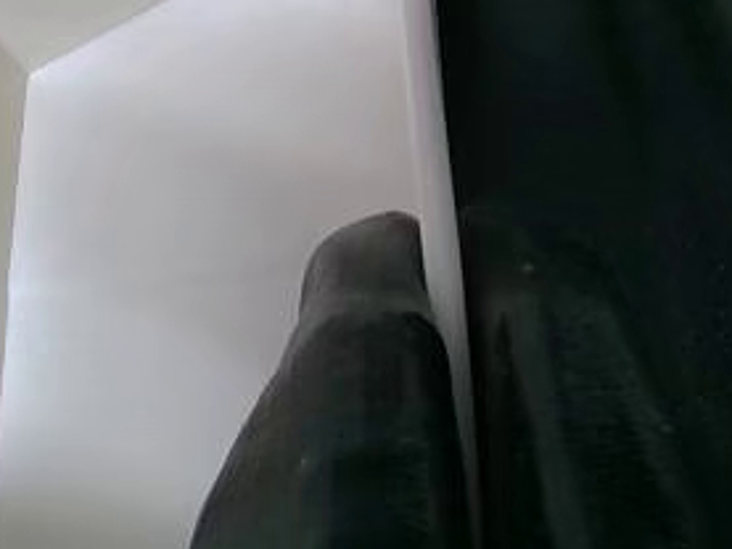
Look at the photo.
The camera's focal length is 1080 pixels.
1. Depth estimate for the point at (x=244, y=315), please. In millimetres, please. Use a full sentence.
From the lens, the point at (x=244, y=315) is about 124 millimeters away.
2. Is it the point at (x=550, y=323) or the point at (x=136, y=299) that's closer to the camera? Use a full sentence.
Out of the point at (x=550, y=323) and the point at (x=136, y=299), closest to the camera is the point at (x=550, y=323).
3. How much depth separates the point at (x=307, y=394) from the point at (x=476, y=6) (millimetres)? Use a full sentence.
The depth offset of the point at (x=476, y=6) relative to the point at (x=307, y=394) is 77 millimeters.
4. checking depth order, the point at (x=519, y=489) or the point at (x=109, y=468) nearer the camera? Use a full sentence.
In the depth comparison of the point at (x=519, y=489) and the point at (x=109, y=468), the closer one is the point at (x=519, y=489).
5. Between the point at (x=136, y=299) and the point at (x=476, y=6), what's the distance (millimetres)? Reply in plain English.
Straight-line distance, the point at (x=136, y=299) to the point at (x=476, y=6): 60 millimeters.
